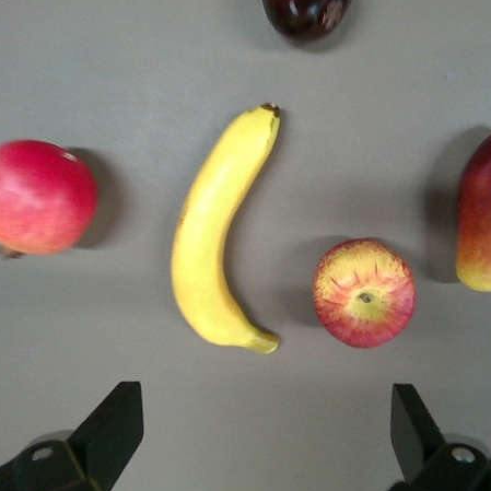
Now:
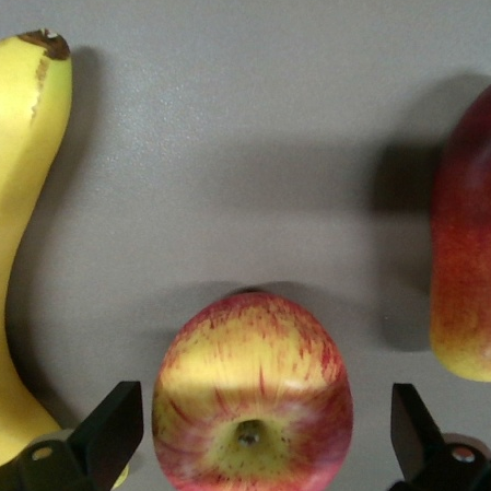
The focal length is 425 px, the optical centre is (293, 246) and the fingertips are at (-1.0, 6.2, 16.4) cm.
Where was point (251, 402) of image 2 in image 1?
[370, 279]
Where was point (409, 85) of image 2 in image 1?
[449, 131]
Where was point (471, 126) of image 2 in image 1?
[480, 154]
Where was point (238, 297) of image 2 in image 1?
[353, 240]
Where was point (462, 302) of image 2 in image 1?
[473, 244]
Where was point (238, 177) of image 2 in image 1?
[353, 181]
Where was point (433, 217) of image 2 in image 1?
[459, 200]
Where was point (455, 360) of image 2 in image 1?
[469, 277]
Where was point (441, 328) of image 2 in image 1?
[462, 260]
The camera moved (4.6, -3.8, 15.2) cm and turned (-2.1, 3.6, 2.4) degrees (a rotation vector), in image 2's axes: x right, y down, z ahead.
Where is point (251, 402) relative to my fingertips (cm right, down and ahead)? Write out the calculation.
Same point in image 1: (370, 279)
Lens distortion: small
Corrected for the turn = (370, 279) rotated by (2.1, -3.6, -2.4) degrees = (344, 260)
Parallax in y = 260 - 402 = -142 px
Pixels from centre = 260 - 246 = 14 px
Depth = (focal length * move down - pixels from centre * move ahead) / parallax = (425 * (-3.8) - 14 * 15.2) / (-142) = (-1615 - 212.8) / (-142) = -1827.8 / (-142) = 12.9 cm
Right of the camera = (x - centre x) * depth / focal length = (251 - 293) * 12.9 / 425 = -1.3 cm
Down from the camera = (y - centre y) * depth / focal length = (402 - 246) * 12.9 / 425 = 4.7 cm
From the fingertips = (right, down, depth) - fingertips = (-1.3, 4.7, 12.9) - (-1.0, 6.2, 16.4) = (-0.3, -1.5, -3.5) cm
Between the fingers? maybe
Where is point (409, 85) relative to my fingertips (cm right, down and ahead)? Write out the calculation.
Same point in image 1: (449, 131)
Lens distortion: small
Corrected for the turn = (449, 131) rotated by (2.1, -3.6, -2.4) degrees = (416, 111)
Parallax in y = 111 - 85 = 26 px
Pixels from centre = 111 - 246 = -135 px
Depth = (focal length * move down - pixels from centre * move ahead) / parallax = (425 * (-3.8) - (-135) * 15.2) / 26 = (-1615 - (-2052)) / 26 = 437 / 26 = 16.8 cm
Right of the camera = (x - centre x) * depth / focal length = (409 - 293) * 16.8 / 425 = 4.6 cm
Down from the camera = (y - centre y) * depth / focal length = (85 - 246) * 16.8 / 425 = -6.4 cm
From the fingertips = (right, down, depth) - fingertips = (4.6, -6.4, 16.8) - (-1.0, 6.2, 16.4) = (5.6, -12.6, 0.4) cm
Between the fingers? no
